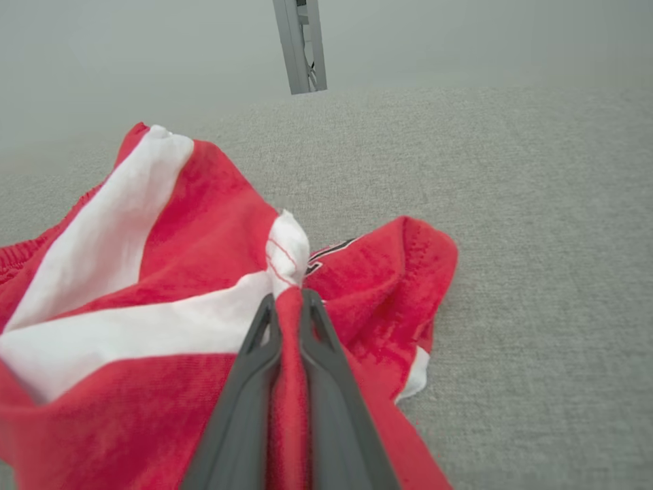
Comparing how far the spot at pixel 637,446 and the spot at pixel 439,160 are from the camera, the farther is the spot at pixel 439,160.
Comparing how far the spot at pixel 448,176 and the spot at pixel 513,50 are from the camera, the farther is the spot at pixel 513,50.
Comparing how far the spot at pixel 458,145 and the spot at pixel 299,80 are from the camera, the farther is the spot at pixel 299,80.
